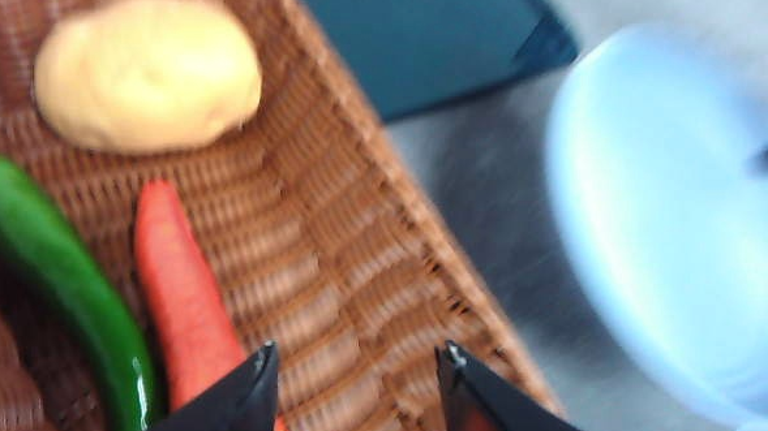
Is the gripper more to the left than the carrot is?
nope
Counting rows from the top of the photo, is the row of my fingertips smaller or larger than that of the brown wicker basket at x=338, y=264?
larger
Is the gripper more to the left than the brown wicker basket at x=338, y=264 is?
nope
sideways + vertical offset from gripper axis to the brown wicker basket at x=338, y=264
left by 0.5 inches, down by 1.6 inches
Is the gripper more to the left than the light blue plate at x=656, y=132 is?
yep
